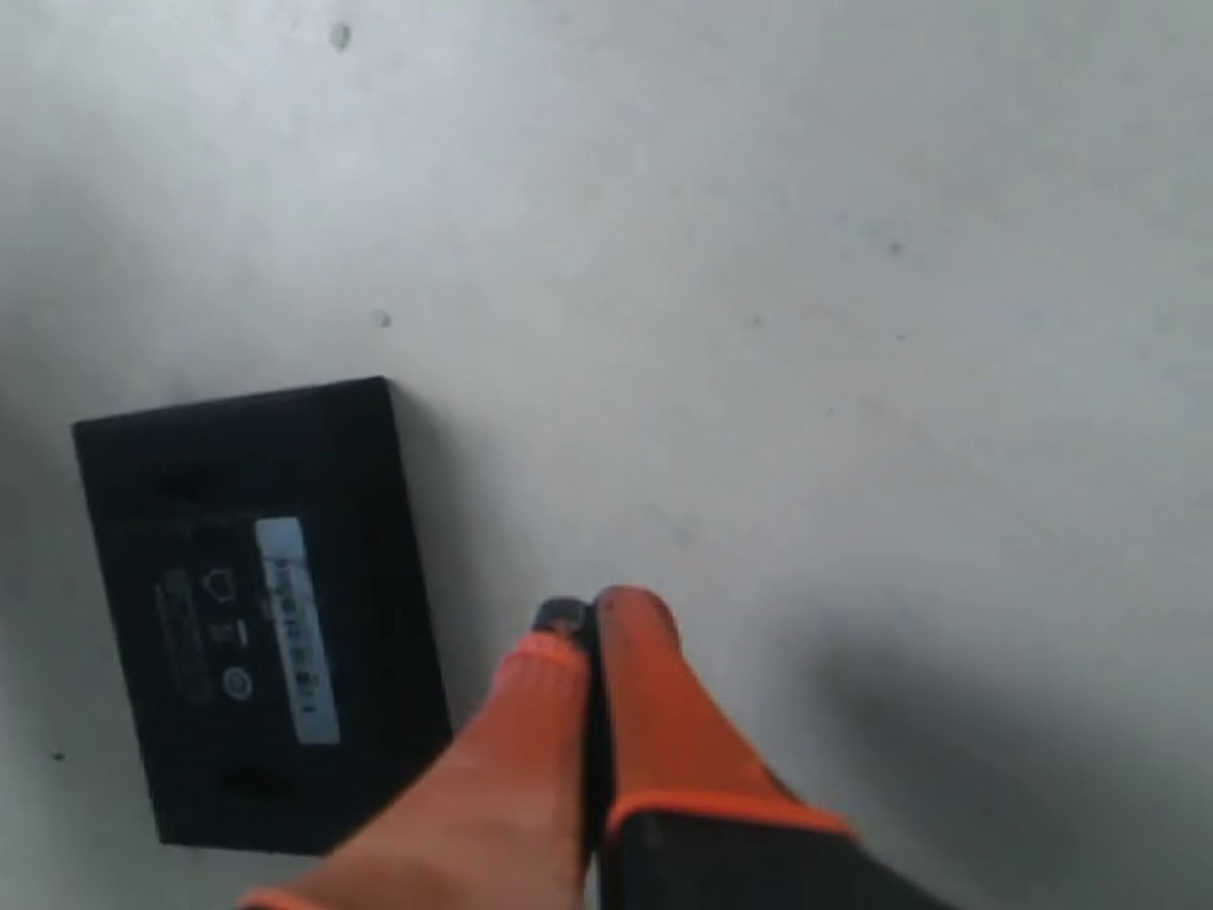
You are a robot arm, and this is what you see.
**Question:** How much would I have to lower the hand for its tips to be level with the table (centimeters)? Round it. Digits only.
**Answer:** 4

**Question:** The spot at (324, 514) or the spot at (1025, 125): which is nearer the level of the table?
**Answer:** spot at (1025, 125)

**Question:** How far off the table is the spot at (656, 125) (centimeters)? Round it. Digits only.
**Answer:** 0

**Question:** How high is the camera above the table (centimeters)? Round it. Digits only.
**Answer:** 15

